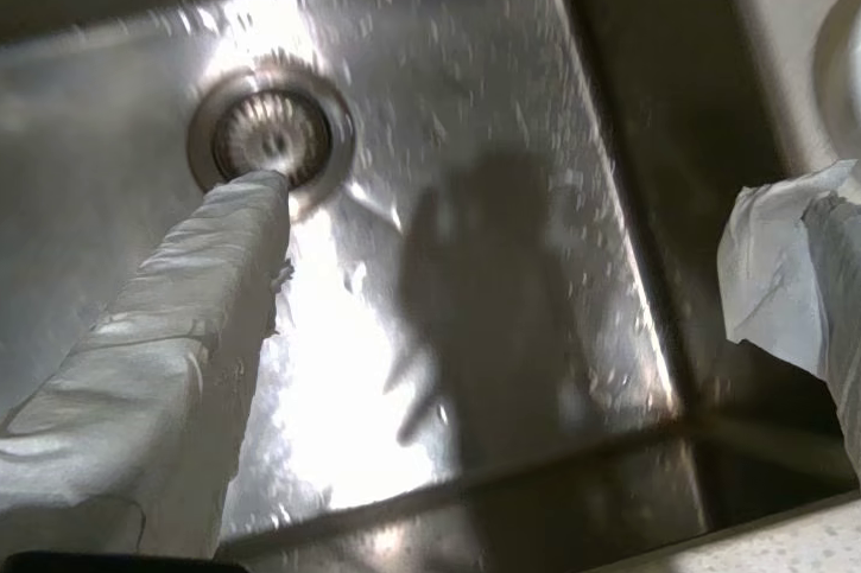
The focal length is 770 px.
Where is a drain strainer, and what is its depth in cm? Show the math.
Location: (271, 123)
Edges: (195, 113), (349, 156)
Apparent size = √((349 − 195)² + (156 − 113)²) = 160 px
True size ≈ 11.7 cm
Depth = focal length × true size ÷ apparent size = 770 × 11.7 ÷ 160 = 56.3 cm
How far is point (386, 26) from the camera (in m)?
0.572
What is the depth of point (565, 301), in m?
0.538
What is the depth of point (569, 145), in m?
0.558
